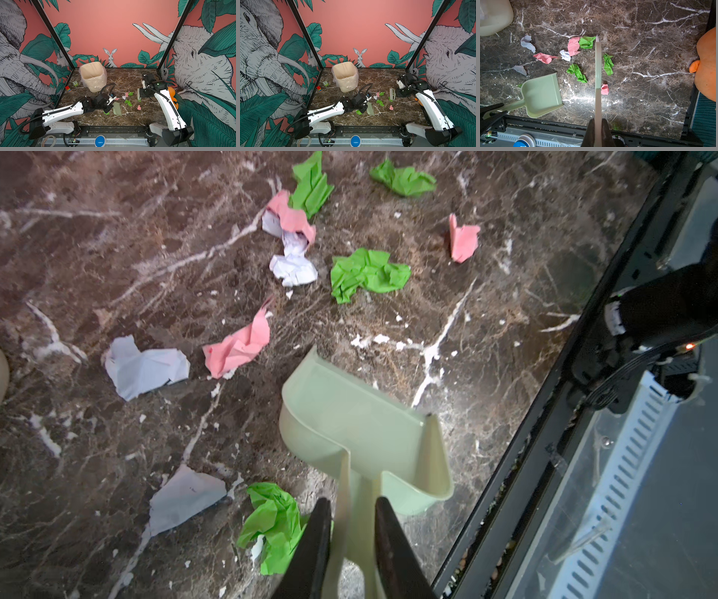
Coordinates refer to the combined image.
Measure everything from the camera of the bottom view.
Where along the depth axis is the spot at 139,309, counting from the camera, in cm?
approx. 22.8 centimeters
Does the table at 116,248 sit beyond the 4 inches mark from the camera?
yes
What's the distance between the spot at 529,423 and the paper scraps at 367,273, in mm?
approx. 215 millimeters
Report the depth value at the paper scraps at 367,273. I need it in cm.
approx. 24.5 centimeters
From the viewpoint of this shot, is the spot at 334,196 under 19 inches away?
yes
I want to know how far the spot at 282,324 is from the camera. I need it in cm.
approx. 24.2 centimeters
